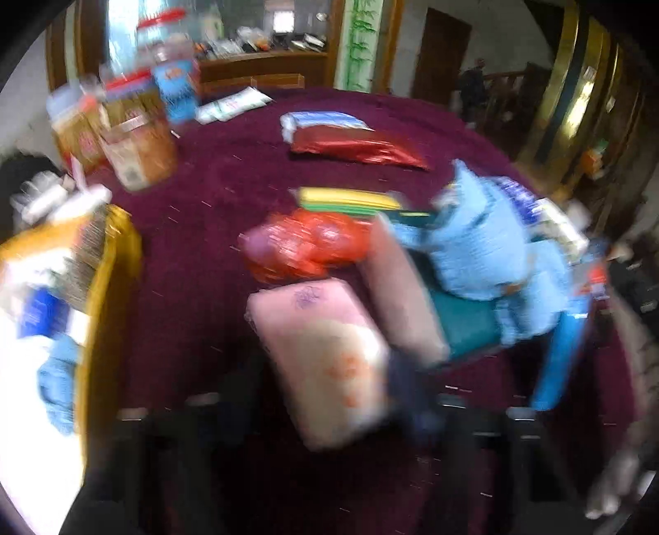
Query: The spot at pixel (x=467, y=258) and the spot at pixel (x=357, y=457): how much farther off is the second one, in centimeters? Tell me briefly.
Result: Roughly 2.5 centimetres farther from the camera.
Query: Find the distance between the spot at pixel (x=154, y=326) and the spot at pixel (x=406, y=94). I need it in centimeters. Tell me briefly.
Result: Straight line: 488.2 centimetres.
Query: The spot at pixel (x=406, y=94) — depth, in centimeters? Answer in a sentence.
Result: Its depth is about 334.6 centimetres.
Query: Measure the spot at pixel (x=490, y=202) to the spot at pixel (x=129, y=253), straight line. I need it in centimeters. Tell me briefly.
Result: roughly 20.4 centimetres
